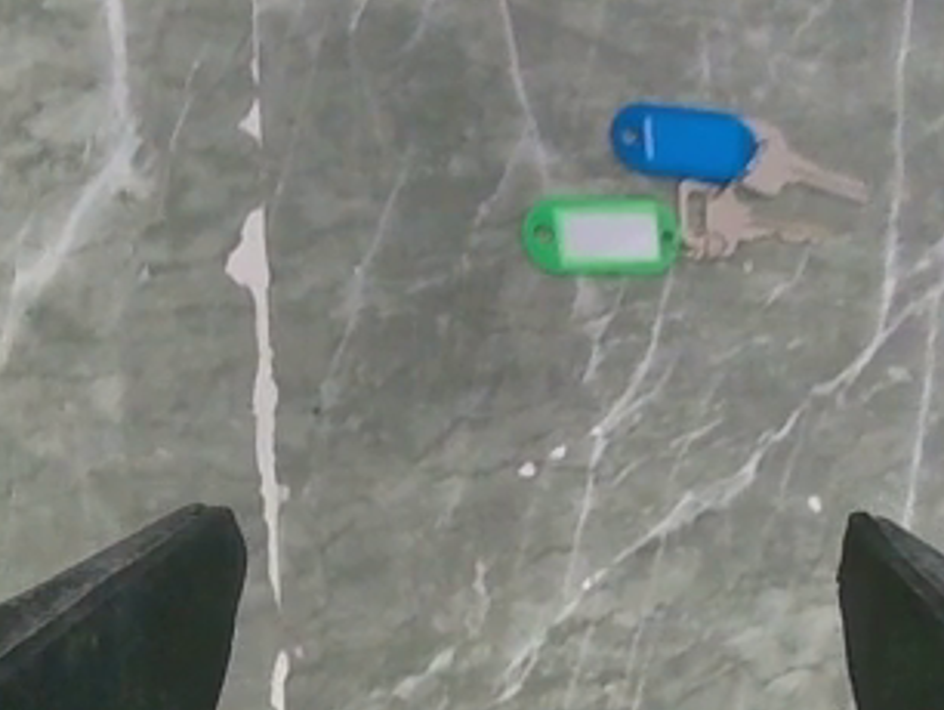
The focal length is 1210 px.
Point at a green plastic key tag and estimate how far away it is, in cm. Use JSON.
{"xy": [572, 233], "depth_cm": 34.7}
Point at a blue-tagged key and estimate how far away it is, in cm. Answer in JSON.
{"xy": [667, 140], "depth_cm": 36.1}
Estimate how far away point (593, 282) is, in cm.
35.0
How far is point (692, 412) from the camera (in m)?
0.356
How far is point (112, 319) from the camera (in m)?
0.295
